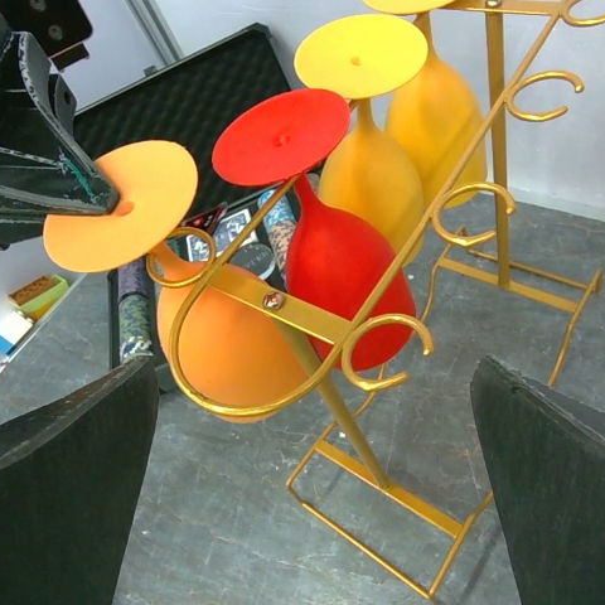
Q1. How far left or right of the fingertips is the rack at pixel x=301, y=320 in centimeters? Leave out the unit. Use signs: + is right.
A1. -0.6

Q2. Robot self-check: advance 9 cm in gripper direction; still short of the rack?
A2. no

